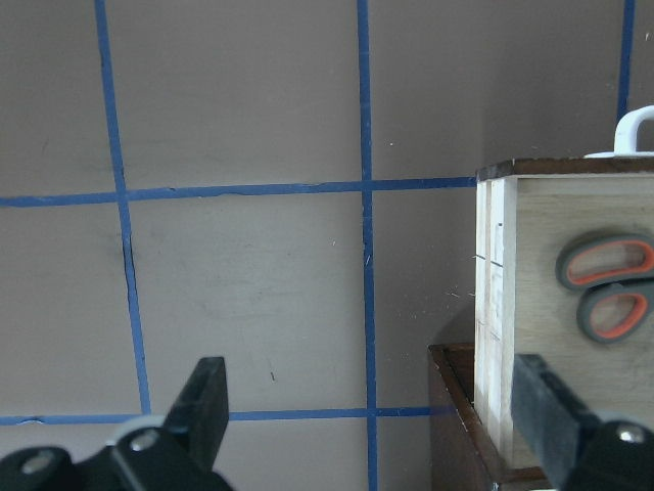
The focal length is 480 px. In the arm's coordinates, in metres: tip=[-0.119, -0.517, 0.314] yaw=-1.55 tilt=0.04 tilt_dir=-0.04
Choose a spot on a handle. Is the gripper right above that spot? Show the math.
Handle: pixel (611, 311)
Spot straight below the gripper: (353, 230)
Error right in the picture ≈ 0.186 m
Error up in the picture ≈ -0.045 m
Picture right, in the arm's axes = (cos(yaw), sin(yaw)) = (cos(-1.55), sin(-1.55)) = (0.021, -1.000)
Picture up, in the arm's axes = (-sin(yaw), cos(yaw)) = (1.000, 0.021)
Move = error right × picture right + error up × picture up = 0.186 × (0.021, -1.000) + (-0.045) × (1.000, 0.021) = (-0.041, -0.187) m
New position = tip + move = (-0.119, -0.517) + (-0.041, -0.187) = (-0.160, -0.704) m
Distance to move = √((-0.041)² + (-0.187)²) = 0.191 m
Lined up (within 0.02 m)? 0.191 ≥ 0.02, so no
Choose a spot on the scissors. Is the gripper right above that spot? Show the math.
Scissors: pixel (611, 266)
Spot straight below the gripper: (353, 230)
Error right in the picture ≈ 0.185 m
Error up in the picture ≈ -0.012 m
Picture right, in the arm's axes = (cos(yaw), sin(yaw)) = (cos(-1.55), sin(-1.55)) = (0.021, -1.000)
Picture up, in the arm's axes = (-sin(yaw), cos(yaw)) = (1.000, 0.021)
Move = error right × picture right + error up × picture up = 0.185 × (0.021, -1.000) + (-0.012) × (1.000, 0.021) = (-0.008, -0.185) m
New position = tip + move = (-0.119, -0.517) + (-0.008, -0.185) = (-0.127, -0.702) m
Distance to move = √((-0.008)² + (-0.185)²) = 0.185 m
Lined up (within 0.02 m)? 0.185 ≥ 0.02, so no
